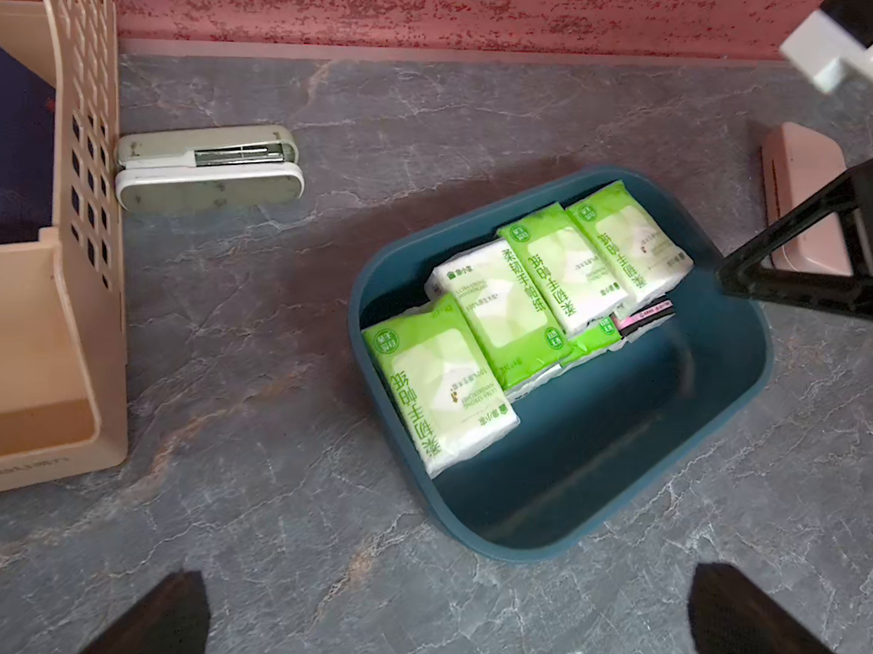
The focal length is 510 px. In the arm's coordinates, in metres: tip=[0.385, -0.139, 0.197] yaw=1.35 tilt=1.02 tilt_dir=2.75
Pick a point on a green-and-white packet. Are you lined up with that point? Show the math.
Green-and-white packet: pixel (579, 286)
Where the gripper would land if lowered straight down: (352, 610)
Offset right in the picture ≈ 0.111 m
Offset up in the picture ≈ 0.154 m
Picture right, in the arm's axes = (cos(yaw), sin(yaw)) = (cos(1.35), sin(1.35)) = (0.219, 0.976)
Picture up, in the arm's axes = (-sin(yaw), cos(yaw)) = (-0.976, 0.219)
Move = offset right · picture right + offset up · picture up = 0.111 · (0.219, 0.976) + 0.154 · (-0.976, 0.219) = (-0.126, 0.142) m
Target = tip + move = (0.385, -0.139) + (-0.126, 0.142) = (0.259, 0.003) m
Distance to move = √((-0.126)² + 0.142²) = 0.190 m
Lined up (within 0.02 m)? 0.190 ≥ 0.02, so no
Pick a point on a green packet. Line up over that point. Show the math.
Green packet: pixel (458, 415)
Where the gripper would land if lowered straight down: (352, 610)
Offset right in the picture ≈ 0.037 m
Offset up in the picture ≈ 0.075 m
Picture right, in the arm's axes = (cos(yaw), sin(yaw)) = (cos(1.35), sin(1.35)) = (0.219, 0.976)
Picture up, in the arm's axes = (-sin(yaw), cos(yaw)) = (-0.976, 0.219)
Move = offset right · picture right + offset up · picture up = 0.037 · (0.219, 0.976) + 0.075 · (-0.976, 0.219) = (-0.065, 0.053) m
Target = tip + move = (0.385, -0.139) + (-0.065, 0.053) = (0.320, -0.086) m
Distance to move = √((-0.065)² + 0.053²) = 0.084 m
Lined up before the move (within 0.02 m)? 0.084 ≥ 0.02, so no
